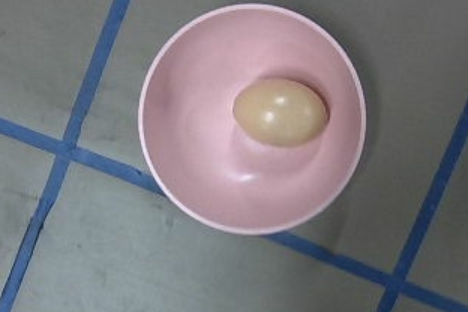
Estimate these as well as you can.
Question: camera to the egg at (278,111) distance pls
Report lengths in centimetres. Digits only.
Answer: 43.0

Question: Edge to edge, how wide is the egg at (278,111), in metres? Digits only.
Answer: 0.042

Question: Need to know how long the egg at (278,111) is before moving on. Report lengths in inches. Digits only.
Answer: 2.3

